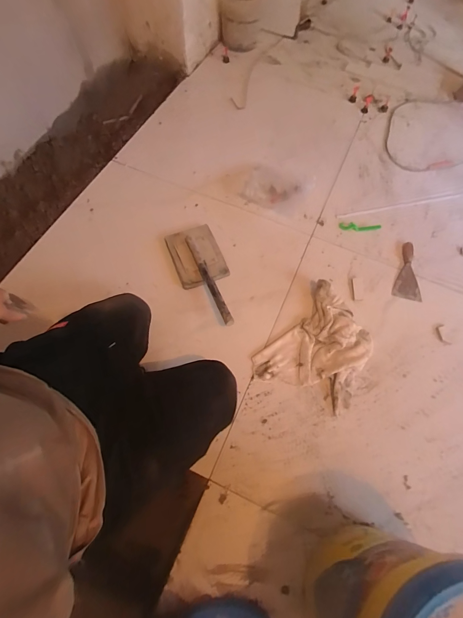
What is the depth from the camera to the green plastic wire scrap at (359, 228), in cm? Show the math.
Opposite edges: (338, 225), (380, 228)
True size parallel to the image plane ≈ 14.8 cm
Size in pixels = √((380 - 338)² + (228 - 225)²) = 42 px
Focal length ≈ 300 px
Depth = focal length · true size / size in pixels = 300 · 14.8 / 42 = 105.7 cm
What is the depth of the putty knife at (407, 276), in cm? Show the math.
Opposite edges: (407, 242), (416, 301)
True size parallel to the image plane ≈ 19.8 cm
Size in pixels = √((416 - 407)² + (301 - 242)²) = 60 px
Depth = focal length · true size / size in pixels = 300 · 19.8 / 60 = 99.0 cm
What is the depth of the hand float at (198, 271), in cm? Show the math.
Opposite edges: (187, 229), (225, 325)
True size parallel to the image plane ≈ 31.3 cm
Size in pixels = √((225 - 187)² + (325 - 229)²) = 103 px
Depth = focal length · true size / size in pixels = 300 · 31.3 / 103 = 91.2 cm
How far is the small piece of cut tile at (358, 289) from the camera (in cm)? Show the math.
Opposite edges: (356, 276), (358, 301)
True size parallel to the image plane ≈ 7.7 cm
Size in pixels = √((358 - 356)² + (301 - 276)²) = 25 px
Depth = focal length · true size / size in pixels = 300 · 7.7 / 25 = 92.4 cm
